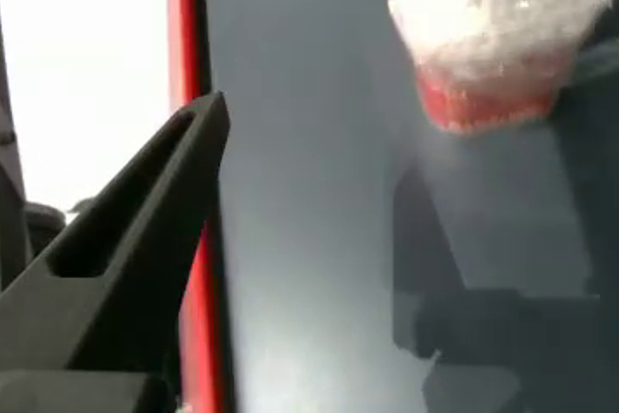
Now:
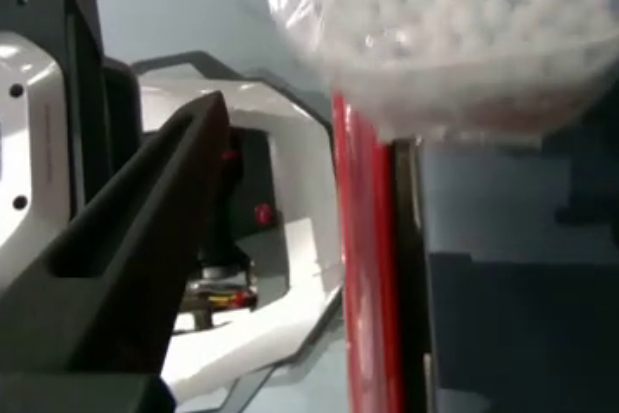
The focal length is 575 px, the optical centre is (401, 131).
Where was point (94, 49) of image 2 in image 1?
[16, 197]
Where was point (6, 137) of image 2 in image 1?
out of view
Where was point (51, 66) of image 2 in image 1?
out of view
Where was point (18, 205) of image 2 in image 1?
out of view
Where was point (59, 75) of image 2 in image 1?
out of view
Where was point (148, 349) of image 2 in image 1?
on the gripper
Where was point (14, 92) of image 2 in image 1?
out of view
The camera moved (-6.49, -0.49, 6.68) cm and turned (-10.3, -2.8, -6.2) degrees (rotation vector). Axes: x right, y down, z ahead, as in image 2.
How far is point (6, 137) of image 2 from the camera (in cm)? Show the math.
Same point in image 1: out of view, so can't triangulate
Estimated depth ≈ 29.7 cm
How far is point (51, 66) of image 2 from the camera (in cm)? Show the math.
Same point in image 1: out of view, so can't triangulate
Estimated depth ≈ 31.4 cm
